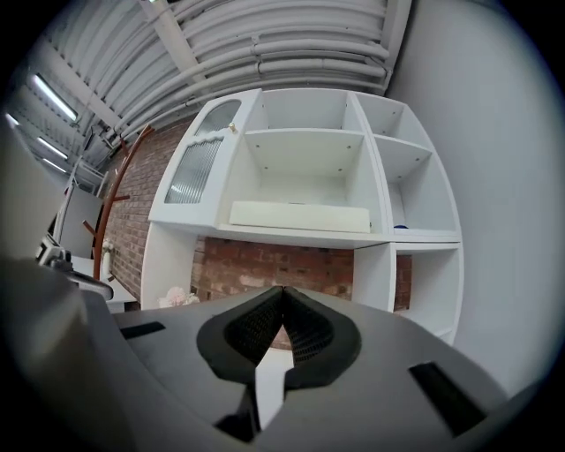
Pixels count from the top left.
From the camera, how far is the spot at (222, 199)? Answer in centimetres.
Approximately 31.5 centimetres

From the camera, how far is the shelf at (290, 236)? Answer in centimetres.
Approximately 28.3 centimetres

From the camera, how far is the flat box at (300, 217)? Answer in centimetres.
Approximately 27.8 centimetres

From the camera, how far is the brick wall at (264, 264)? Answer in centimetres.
Approximately 56.8 centimetres

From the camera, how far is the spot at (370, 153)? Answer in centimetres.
Approximately 30.6 centimetres

